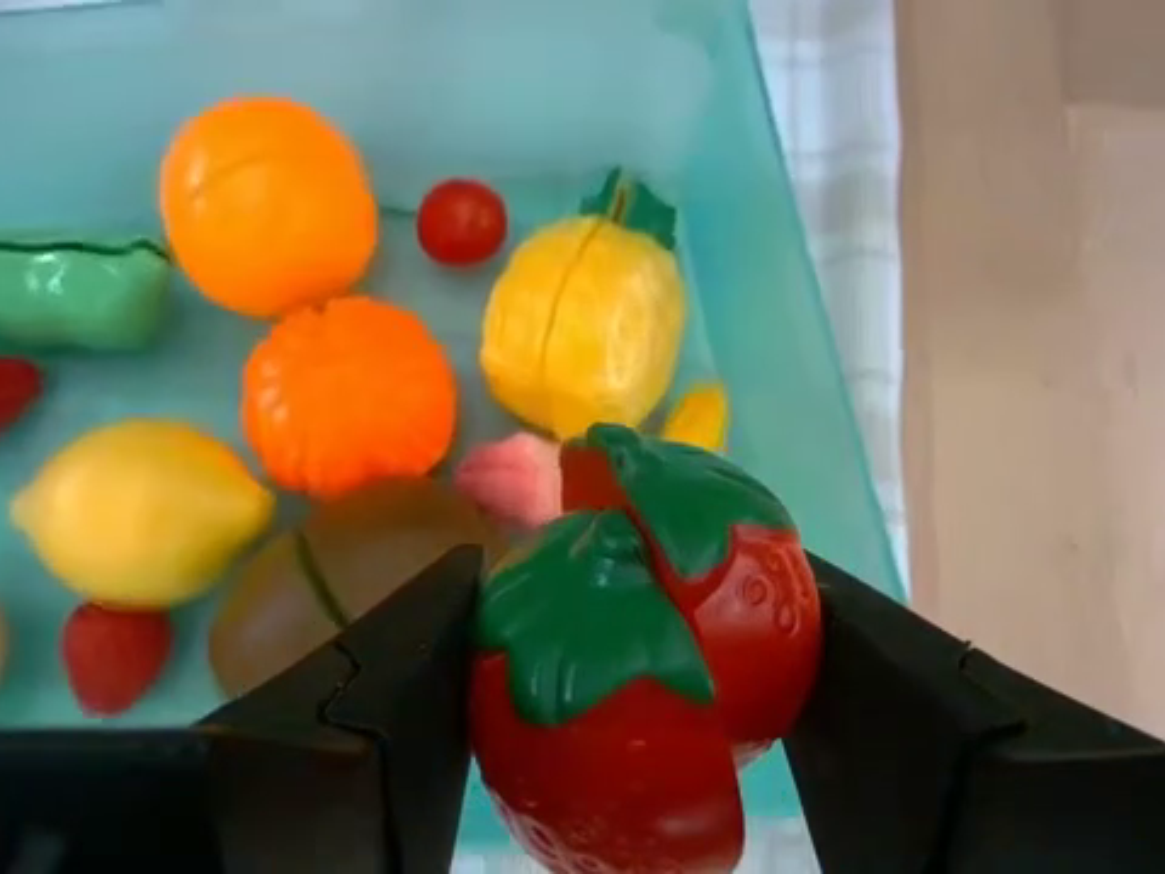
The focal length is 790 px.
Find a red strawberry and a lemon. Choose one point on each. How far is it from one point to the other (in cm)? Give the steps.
Red strawberry: pixel (115, 639), depth ≈ 17.7 cm
Lemon: pixel (141, 508), depth ≈ 16.9 cm
Difference in the image plane ≈ 3.2 cm
Depth difference = 17.7 - 16.9 = 0.8 cm
Straight-line distance = √(difference in the image plane² + depth difference²) = √(3.2² + 0.8²) = 3.3 cm
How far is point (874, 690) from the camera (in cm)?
7.2
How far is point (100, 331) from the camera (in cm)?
20.6
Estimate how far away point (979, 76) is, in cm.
26.1
